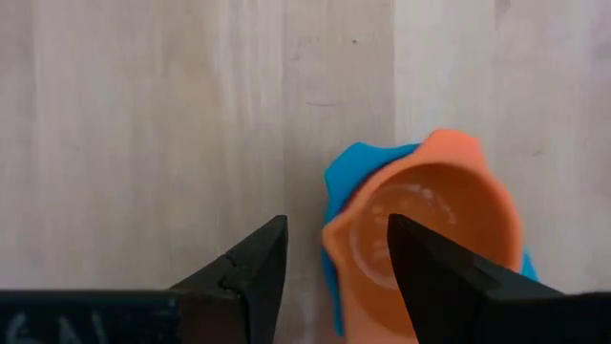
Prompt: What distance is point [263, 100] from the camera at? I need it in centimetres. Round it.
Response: 12 cm

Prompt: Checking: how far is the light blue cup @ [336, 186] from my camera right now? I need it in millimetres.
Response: 93 mm

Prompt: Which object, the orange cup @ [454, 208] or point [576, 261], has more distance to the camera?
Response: Point [576, 261]

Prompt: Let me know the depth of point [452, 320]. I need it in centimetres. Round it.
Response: 7 cm

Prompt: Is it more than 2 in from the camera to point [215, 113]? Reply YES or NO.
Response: YES

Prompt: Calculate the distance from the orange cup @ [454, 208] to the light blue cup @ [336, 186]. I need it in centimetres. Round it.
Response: 5 cm

